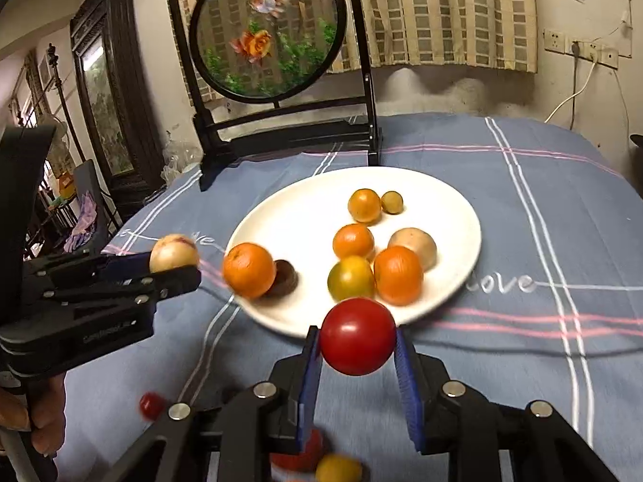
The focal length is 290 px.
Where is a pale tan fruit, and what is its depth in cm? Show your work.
Pixel: (414, 241)
Edge pixels: (395, 231), (436, 259)
Apparent size = √((436 - 395)² + (259 - 231)²) = 50 px
Physical size ≈ 4.5 cm
Distance from the camera = focal length × physical size / apparent size = 290 × 4.5 / 50 = 26.1 cm
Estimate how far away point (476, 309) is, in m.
0.23
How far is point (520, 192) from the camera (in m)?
0.33
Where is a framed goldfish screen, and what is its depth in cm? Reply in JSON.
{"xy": [268, 29], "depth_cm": 36.5}
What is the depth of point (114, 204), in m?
1.48
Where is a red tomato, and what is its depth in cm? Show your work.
Pixel: (357, 335)
Edge pixels: (358, 298), (358, 376)
Apparent size = 376 - 298 = 78 px
Physical size ≈ 3.1 cm
Distance from the camera = focal length × physical size / apparent size = 290 × 3.1 / 78 = 11.5 cm
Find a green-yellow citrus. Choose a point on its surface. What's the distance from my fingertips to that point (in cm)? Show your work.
Where the fingertips would meet: at (362, 341), depth ≈ 12.9 cm
Green-yellow citrus: at (351, 277), depth ≈ 22.8 cm
Forward = object depth - fingertip depth = 22.8 - 12.9 = 9.9 cm
Right of the fingertips ≈ -0.8 cm
Down from the fingertips ≈ -2.3 cm
Total distance = √(forward² + right² + down²) = √(9.9² + (-0.8)² + (-2.3)²) = 10.2 cm
